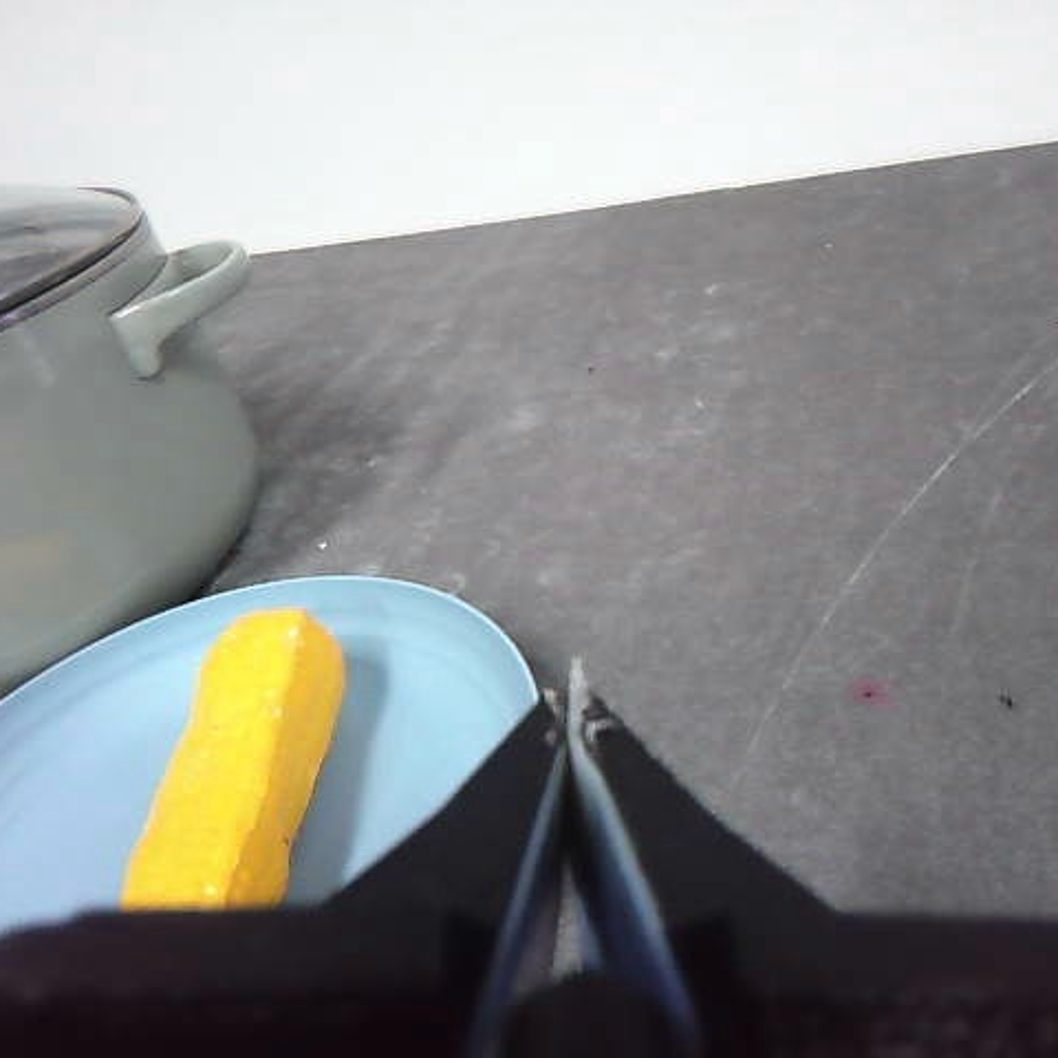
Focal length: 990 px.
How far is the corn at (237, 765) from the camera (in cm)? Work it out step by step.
Real size ≈ 3.9 cm
Edge pixels: (176, 746), (313, 789)
Apparent size = √((313 − 176)² + (789 − 746)²) = 144 px
Distance = focal length × real size ÷ apparent size = 990 × 3.9 ÷ 144 = 26.8 cm
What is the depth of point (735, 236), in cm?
63.8
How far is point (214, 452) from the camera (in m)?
0.387
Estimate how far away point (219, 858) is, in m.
0.237
